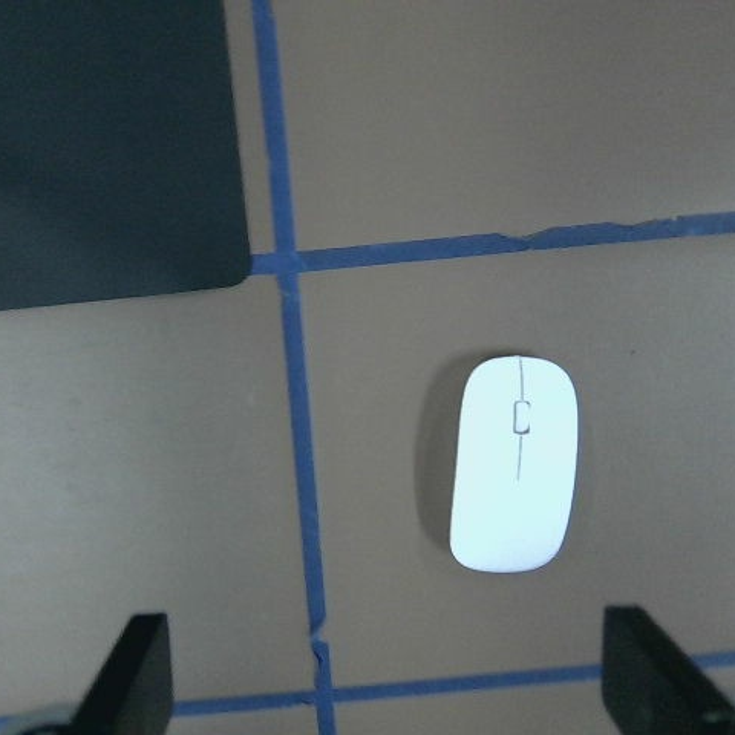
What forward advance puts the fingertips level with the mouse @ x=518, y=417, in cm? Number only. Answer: 19.0
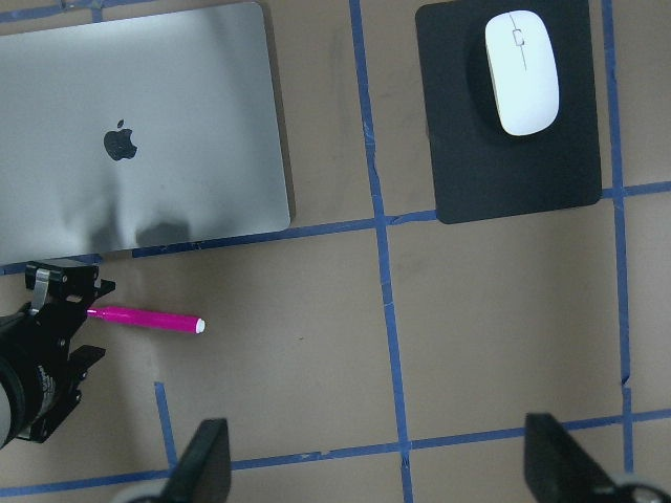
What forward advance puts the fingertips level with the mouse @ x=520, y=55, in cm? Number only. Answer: 30.8
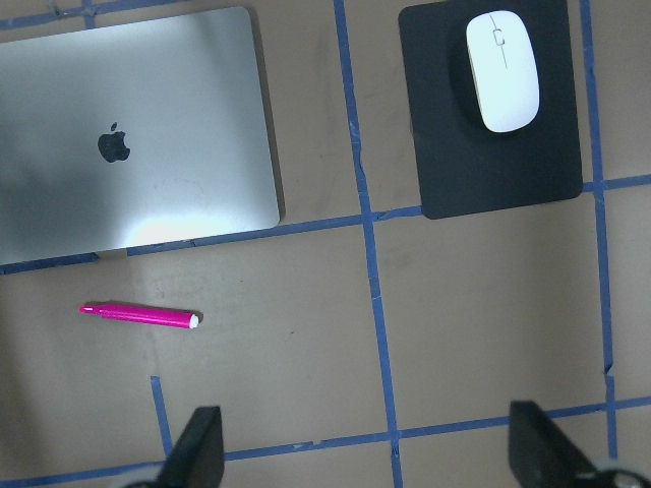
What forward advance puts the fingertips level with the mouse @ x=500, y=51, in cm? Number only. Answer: 30.7
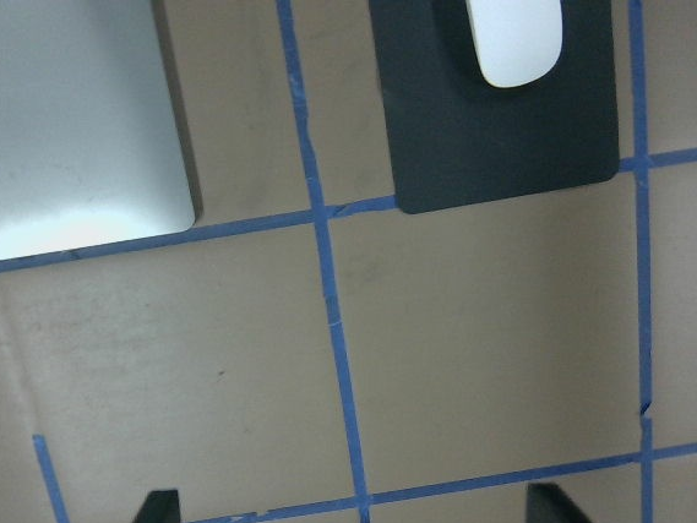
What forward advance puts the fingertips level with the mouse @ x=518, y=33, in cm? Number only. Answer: 23.5
